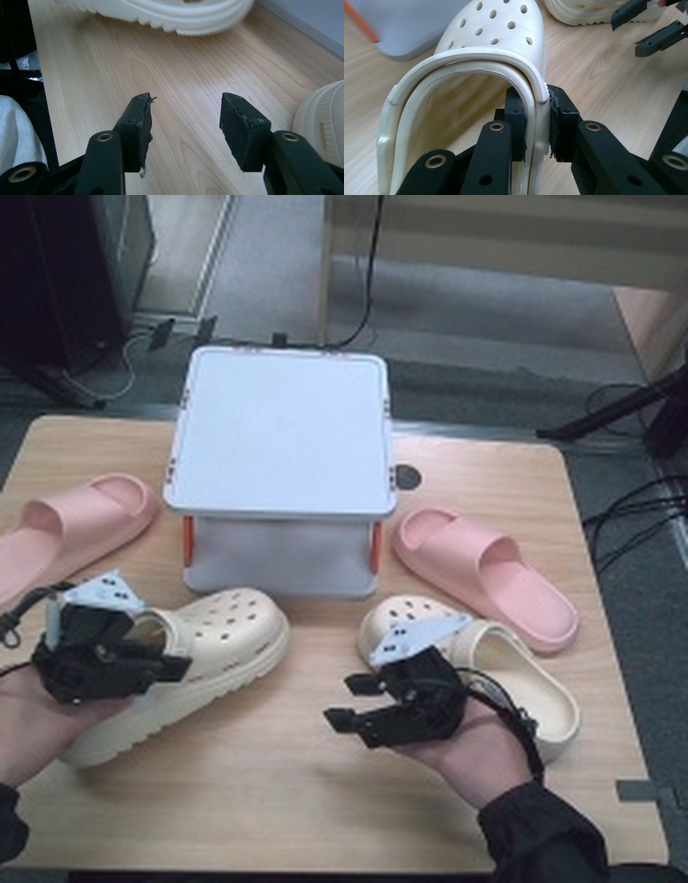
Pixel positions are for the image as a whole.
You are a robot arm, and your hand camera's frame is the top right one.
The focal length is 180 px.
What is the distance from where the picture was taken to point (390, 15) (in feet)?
0.706

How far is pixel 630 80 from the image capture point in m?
0.278

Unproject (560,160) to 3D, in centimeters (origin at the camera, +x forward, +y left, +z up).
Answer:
(8.6, -2.2, -3.1)

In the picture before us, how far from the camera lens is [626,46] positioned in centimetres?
30.4

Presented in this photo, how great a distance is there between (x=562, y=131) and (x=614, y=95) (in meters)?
0.219

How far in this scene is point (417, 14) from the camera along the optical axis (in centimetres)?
22.5

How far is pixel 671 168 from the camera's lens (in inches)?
2.14

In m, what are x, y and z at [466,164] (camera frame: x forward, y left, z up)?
(0.068, 0.019, -0.026)

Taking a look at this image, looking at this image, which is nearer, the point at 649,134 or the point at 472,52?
the point at 472,52

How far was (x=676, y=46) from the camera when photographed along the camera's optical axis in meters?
0.337

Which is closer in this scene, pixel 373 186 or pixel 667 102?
pixel 373 186

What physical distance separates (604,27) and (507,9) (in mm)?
236

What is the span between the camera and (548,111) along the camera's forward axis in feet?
0.302

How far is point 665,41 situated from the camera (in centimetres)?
17.7

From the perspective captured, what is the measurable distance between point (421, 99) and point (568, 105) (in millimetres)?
74

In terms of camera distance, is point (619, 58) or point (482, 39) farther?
point (619, 58)
